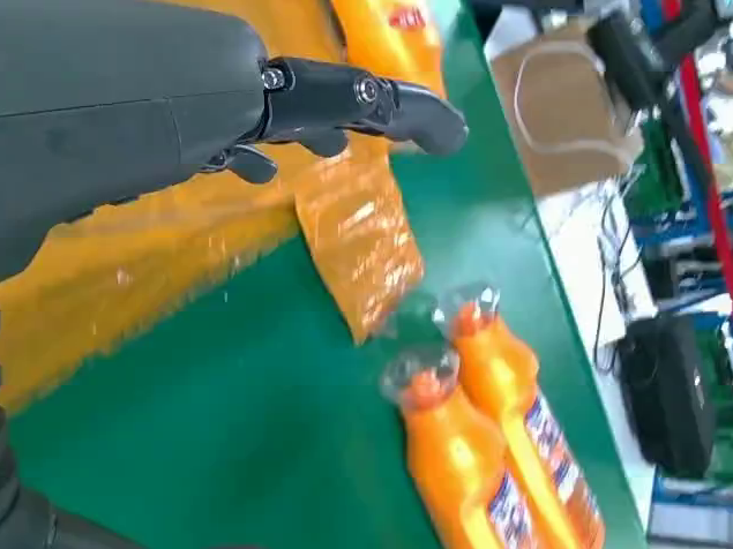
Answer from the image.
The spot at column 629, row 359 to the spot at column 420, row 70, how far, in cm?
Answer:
~69.9 cm
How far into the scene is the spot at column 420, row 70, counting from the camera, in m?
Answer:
~0.390 m
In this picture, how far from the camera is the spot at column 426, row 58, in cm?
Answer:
~39.3 cm
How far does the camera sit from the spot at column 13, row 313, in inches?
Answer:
~8.2 in
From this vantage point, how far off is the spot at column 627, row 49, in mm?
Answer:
~610 mm
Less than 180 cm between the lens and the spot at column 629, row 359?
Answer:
yes
